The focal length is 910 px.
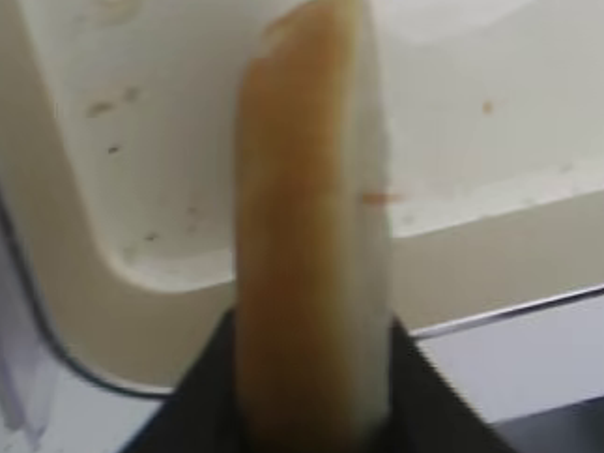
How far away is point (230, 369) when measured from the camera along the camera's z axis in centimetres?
9.9

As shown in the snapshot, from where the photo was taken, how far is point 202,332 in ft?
0.692

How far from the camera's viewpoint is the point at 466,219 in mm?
221

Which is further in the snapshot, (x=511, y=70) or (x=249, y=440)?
(x=511, y=70)

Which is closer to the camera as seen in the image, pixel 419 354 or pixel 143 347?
pixel 419 354

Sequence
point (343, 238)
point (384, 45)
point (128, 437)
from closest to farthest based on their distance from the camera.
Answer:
point (343, 238)
point (384, 45)
point (128, 437)

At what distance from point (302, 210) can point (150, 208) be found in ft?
0.406

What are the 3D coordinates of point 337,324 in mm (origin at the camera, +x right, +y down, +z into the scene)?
(3, 9, 86)

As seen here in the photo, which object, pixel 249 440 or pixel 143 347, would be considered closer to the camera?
pixel 249 440

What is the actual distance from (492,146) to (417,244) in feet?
0.096

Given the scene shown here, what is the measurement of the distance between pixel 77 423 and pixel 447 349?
9.7 centimetres

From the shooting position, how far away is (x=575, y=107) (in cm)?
20.8

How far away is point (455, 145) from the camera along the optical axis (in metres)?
0.208

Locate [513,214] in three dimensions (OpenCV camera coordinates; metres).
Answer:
(0.051, -0.003, 0.221)

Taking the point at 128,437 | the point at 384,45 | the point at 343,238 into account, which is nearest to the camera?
the point at 343,238

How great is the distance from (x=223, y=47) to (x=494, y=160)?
69 mm

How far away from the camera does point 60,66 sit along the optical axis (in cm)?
18.4

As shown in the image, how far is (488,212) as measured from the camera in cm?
22.0

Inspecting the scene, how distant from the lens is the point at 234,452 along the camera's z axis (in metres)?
0.084

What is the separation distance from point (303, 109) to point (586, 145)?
0.140 m

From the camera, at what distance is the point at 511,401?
10.16 inches

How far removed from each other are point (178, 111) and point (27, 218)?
0.124 ft

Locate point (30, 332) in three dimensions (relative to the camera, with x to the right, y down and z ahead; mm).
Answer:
(-58, 22, 198)
